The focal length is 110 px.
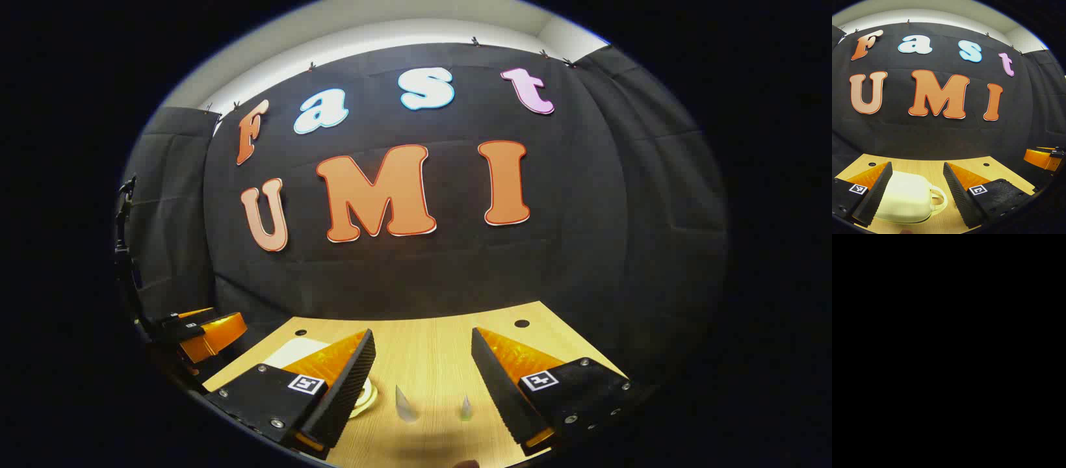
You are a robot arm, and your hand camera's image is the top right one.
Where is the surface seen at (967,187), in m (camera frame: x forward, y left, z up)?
(0.082, -0.025, -0.079)

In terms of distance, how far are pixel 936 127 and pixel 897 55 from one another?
592mm

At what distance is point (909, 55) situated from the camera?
50.4 cm

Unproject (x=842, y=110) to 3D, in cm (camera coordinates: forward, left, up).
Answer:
(44.7, 74.3, 6.3)

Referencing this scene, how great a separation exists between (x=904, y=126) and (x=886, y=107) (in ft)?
0.570

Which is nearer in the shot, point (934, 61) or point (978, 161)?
point (934, 61)

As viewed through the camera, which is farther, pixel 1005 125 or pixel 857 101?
pixel 1005 125

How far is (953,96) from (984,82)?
0.256 meters

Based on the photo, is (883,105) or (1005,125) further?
(1005,125)

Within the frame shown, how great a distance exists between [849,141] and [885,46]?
857 mm

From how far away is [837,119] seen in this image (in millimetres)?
441

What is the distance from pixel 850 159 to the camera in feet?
1.637

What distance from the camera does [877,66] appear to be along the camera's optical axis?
463 millimetres

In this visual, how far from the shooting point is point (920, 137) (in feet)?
2.177

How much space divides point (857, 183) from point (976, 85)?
73.0 centimetres

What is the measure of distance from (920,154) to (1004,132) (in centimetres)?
68.8

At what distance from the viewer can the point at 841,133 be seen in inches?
18.43

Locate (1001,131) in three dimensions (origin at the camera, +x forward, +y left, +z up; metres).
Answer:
(0.759, -0.437, -0.126)

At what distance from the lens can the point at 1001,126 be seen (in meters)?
0.745

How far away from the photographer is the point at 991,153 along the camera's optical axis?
79.7cm

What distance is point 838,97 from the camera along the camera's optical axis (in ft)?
1.342
